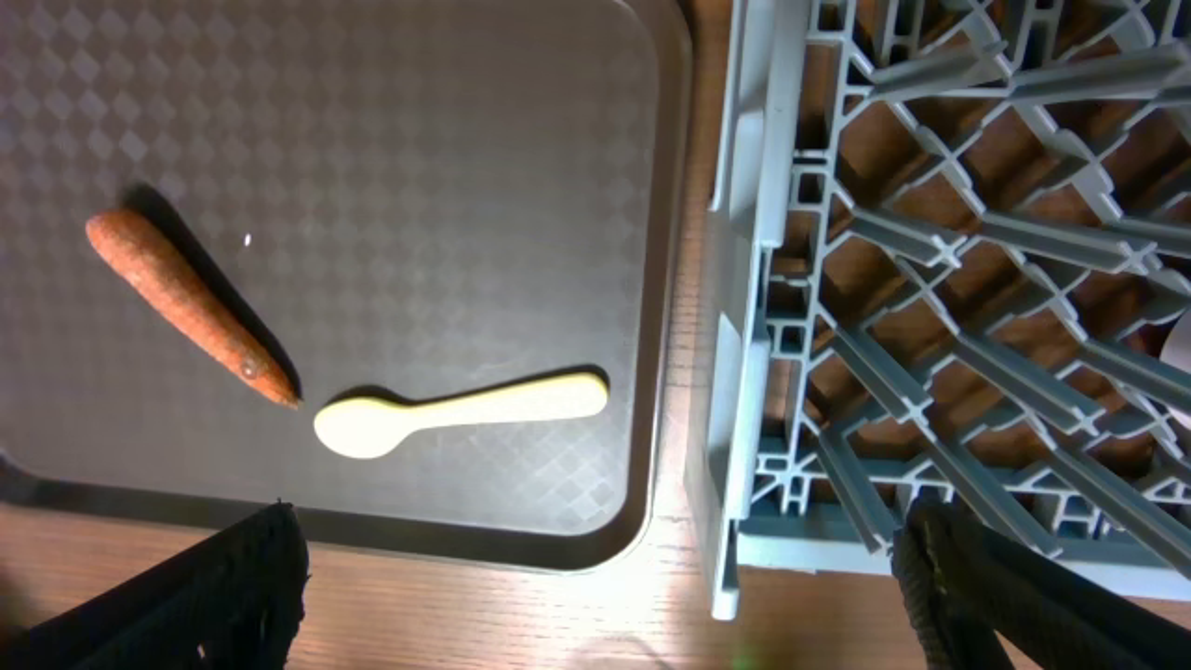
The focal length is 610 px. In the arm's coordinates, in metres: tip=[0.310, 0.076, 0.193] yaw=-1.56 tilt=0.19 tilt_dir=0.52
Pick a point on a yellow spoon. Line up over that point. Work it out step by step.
Yellow spoon: at (361, 425)
Spot straight below the gripper: (631, 294)
Gap right in the picture ≈ -0.141 m
Gap up in the picture ≈ -0.073 m
Picture right, in the arm's axes = (cos(yaw), sin(yaw)) = (cos(-1.56), sin(-1.56)) = (0.011, -1.000)
Picture up, in the arm's axes = (-sin(yaw), cos(yaw)) = (1.000, 0.011)
Move = gap right × picture right + gap up × picture up = -0.141 × (0.011, -1.000) + (-0.073) × (1.000, 0.011) = (-0.075, 0.140) m
Target = tip + move = (0.310, 0.076) + (-0.075, 0.140) = (0.235, 0.216) m
Distance to move = √((-0.075)² + 0.140²) = 0.159 m
Lined up to begin with (within 0.02 m)? 0.159 ≥ 0.02, so no
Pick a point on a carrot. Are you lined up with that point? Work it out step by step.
Carrot: at (131, 242)
Spot straight below the gripper: (631, 294)
Gap right in the picture ≈ -0.235 m
Gap up in the picture ≈ 0.025 m
Picture right, in the arm's axes = (cos(yaw), sin(yaw)) = (cos(-1.56), sin(-1.56)) = (0.011, -1.000)
Picture up, in the arm's axes = (-sin(yaw), cos(yaw)) = (1.000, 0.011)
Move = gap right × picture right + gap up × picture up = -0.235 × (0.011, -1.000) + 0.025 × (1.000, 0.011) = (0.022, 0.235) m
Target = tip + move = (0.310, 0.076) + (0.022, 0.235) = (0.332, 0.311) m
Distance to move = √(0.022² + 0.235²) = 0.236 m
Lined up (within 0.02 m)? 0.236 ≥ 0.02, so no
